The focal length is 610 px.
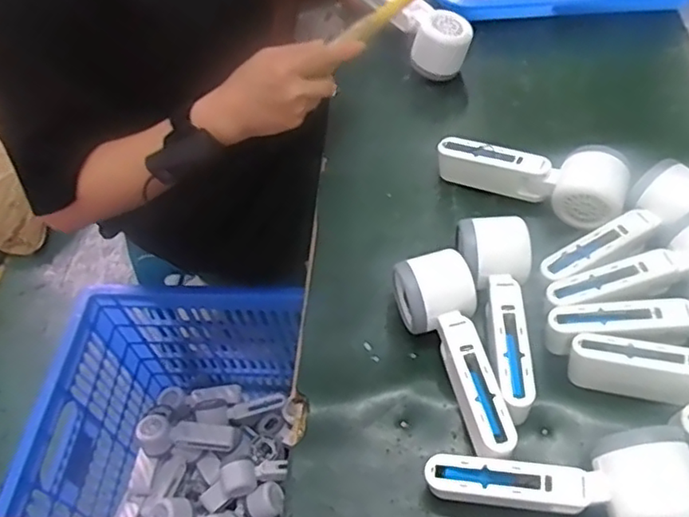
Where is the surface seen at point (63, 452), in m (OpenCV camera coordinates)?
(-0.400, 0.276, 0.864)

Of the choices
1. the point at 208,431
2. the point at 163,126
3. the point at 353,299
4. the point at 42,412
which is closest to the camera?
the point at 353,299

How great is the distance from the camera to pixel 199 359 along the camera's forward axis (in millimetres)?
1121

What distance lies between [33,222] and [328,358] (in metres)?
1.19

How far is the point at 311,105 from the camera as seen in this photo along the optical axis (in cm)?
58.5

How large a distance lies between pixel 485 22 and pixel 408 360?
436 mm

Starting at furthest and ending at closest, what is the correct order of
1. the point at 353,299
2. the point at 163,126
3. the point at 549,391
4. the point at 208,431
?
the point at 208,431 > the point at 163,126 > the point at 353,299 > the point at 549,391

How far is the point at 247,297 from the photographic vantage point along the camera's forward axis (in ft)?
3.11

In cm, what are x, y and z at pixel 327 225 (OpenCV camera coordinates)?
(-1.6, -3.1, 57.6)

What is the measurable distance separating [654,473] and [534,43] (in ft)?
1.64

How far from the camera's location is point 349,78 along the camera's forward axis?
69.8 centimetres

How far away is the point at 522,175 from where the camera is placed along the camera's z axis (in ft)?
1.79

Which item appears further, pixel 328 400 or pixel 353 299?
pixel 353 299

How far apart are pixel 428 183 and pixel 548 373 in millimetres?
220

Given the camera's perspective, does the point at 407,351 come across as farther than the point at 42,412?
No

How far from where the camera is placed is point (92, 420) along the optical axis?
0.94 m

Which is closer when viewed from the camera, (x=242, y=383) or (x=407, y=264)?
(x=407, y=264)

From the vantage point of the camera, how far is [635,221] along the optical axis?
491mm

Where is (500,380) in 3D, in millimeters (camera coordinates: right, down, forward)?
(108, 84, 422)

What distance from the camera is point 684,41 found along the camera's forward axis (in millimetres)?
674

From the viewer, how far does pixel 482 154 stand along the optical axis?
1.836 ft

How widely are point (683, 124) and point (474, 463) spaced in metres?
0.43

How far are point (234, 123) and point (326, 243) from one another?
0.466 ft
